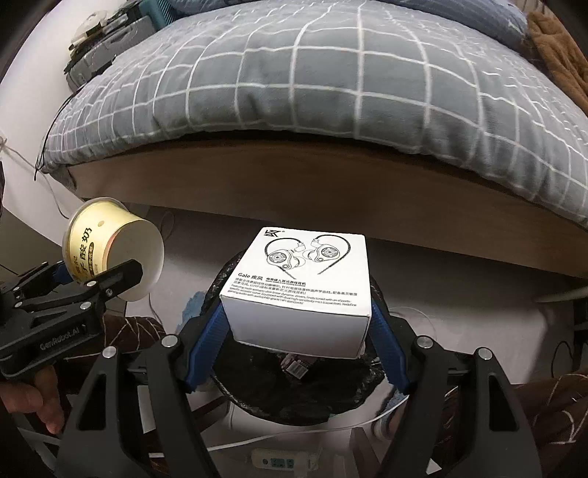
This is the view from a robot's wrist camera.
The true width of the white earphone box is 7.1 cm.
The white earphone box has a depth from the camera of 10.5 cm.
